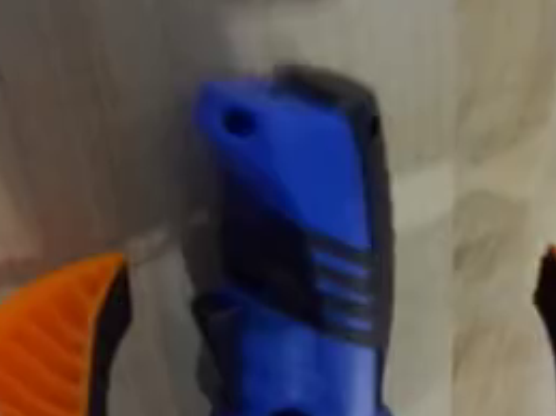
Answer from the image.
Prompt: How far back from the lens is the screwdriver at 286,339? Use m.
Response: approx. 0.195 m

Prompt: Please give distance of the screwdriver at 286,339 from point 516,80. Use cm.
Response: approx. 10.0 cm

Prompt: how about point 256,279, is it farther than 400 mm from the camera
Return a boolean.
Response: false

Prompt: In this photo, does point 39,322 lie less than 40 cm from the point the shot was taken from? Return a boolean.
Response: true

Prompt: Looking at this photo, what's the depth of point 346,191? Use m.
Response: approx. 0.184 m

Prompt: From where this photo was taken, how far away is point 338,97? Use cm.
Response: approx. 18.7 cm

